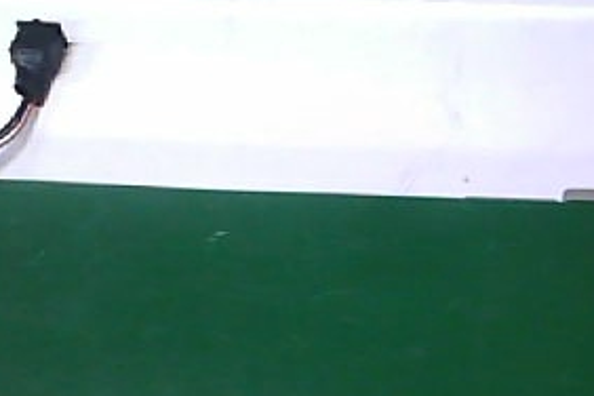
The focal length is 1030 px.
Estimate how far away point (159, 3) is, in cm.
49.5
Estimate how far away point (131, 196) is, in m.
0.349
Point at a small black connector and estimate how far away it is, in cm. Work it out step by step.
Pixel: (41, 43)
Edges: (24, 97), (46, 22)
Size in pixels = √((46 - 24)² + (97 - 22)²) = 78 px
Actual size ≈ 3.7 cm
Depth = focal length · actual size / size in pixels = 1030 · 3.7 / 78 = 48.9 cm
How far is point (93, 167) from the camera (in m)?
0.447
